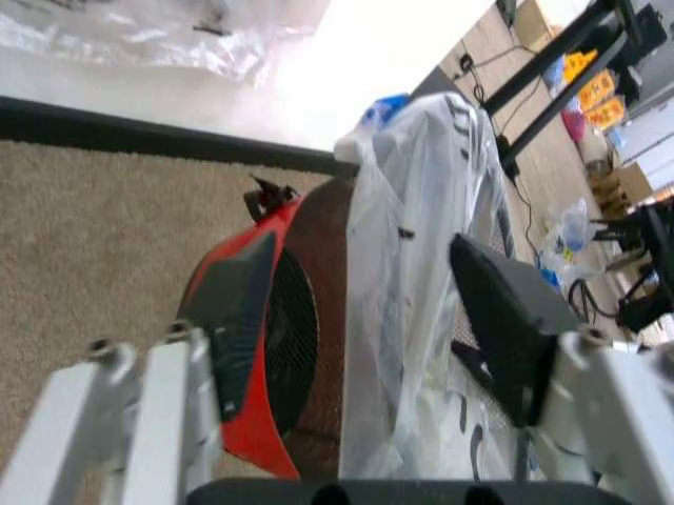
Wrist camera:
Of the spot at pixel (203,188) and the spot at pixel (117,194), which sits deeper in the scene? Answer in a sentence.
The spot at pixel (203,188) lies farther out.

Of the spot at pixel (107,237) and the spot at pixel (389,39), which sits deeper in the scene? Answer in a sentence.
The spot at pixel (389,39) lies farther out.

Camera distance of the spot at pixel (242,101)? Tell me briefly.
Looks like 50.7 cm.

